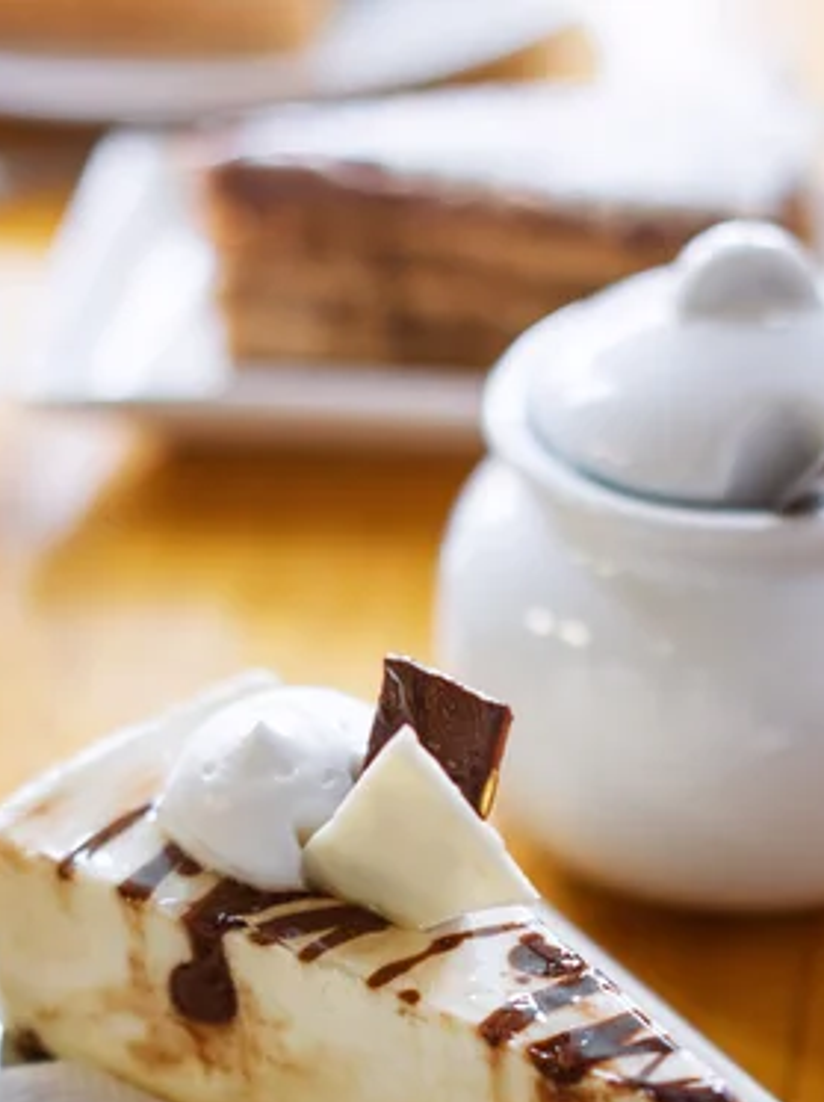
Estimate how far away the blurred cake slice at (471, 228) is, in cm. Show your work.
Edges: (218, 262), (811, 193)
True span ≈ 11.7 cm
Apparent span = √((811 - 218)² + (262 - 193)²) = 597 px
Focal length ≈ 4940 px
Depth = focal length × true span / apparent span = 4940 × 11.7 / 597 = 96.8 cm
